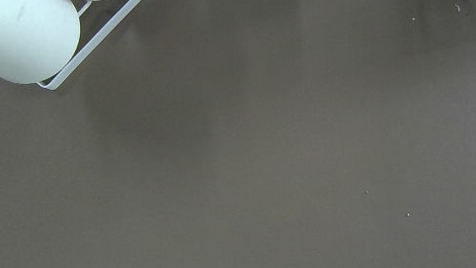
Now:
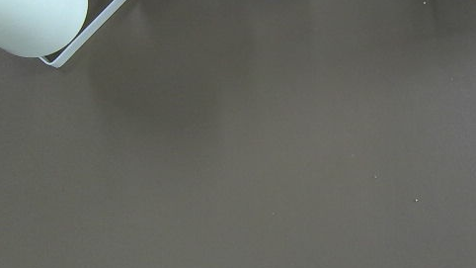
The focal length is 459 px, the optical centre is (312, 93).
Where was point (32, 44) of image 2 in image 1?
[27, 70]
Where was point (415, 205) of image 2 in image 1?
[407, 219]
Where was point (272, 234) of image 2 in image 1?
[266, 252]
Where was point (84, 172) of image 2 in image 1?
[80, 193]
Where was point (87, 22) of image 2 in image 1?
[80, 46]
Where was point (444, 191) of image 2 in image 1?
[436, 205]
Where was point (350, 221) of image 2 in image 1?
[343, 236]
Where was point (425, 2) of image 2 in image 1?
[414, 18]
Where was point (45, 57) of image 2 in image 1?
[42, 82]
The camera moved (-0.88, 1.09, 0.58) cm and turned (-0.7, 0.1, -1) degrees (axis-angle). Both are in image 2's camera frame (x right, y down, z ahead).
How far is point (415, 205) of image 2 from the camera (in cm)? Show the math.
In image 1: (407, 219)
Lens distortion: small
With the camera's turn undone = (407, 219) rotated by (0.7, -0.1, 1) degrees = (404, 215)
Parallax in x = 404 − 415 = -11 px
Pixels from centre = 404 − 312 = 92 px
Depth = (focal length × move right − pixels from centre × move ahead) / parallax = (459 × (-0.88) − 92 × 0.58) / (-11) = (-403.92 − 53.36) / (-11) = -457.28 / (-11) = 41.6 cm
